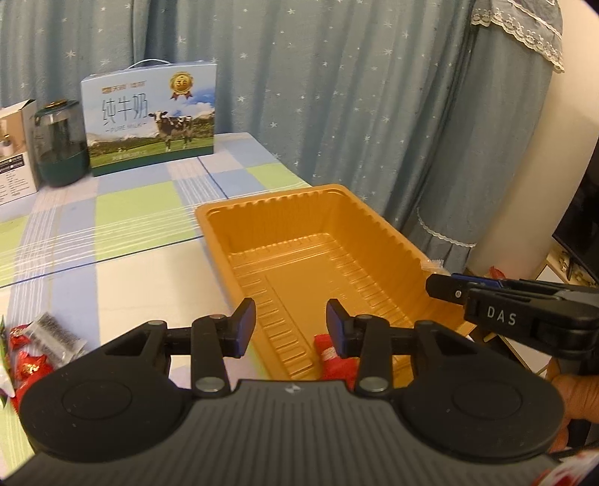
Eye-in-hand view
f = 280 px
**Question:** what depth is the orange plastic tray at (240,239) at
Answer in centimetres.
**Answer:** 35.1 cm.

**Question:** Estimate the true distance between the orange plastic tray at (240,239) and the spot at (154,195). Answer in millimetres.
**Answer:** 204 mm.

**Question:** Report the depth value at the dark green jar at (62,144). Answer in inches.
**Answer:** 15.3 in.

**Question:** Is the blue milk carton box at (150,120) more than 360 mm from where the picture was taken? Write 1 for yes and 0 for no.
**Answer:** 1

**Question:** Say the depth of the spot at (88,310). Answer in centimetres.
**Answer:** 24.8 cm.

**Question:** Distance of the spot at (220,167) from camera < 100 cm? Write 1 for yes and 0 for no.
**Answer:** 1

